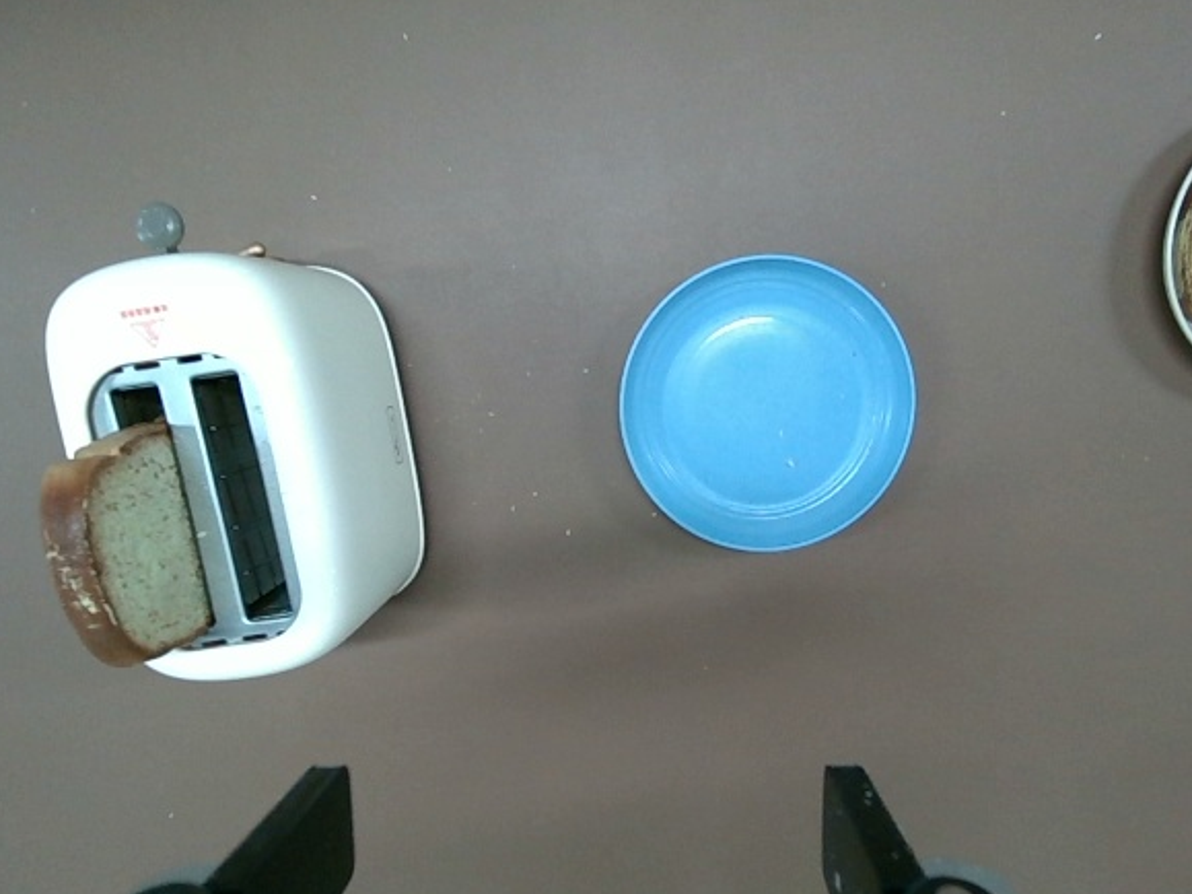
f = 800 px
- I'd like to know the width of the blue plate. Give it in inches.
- 7.9 in
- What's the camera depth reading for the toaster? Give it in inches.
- 16.5 in
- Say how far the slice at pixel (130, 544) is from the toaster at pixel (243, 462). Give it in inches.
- 2.9 in
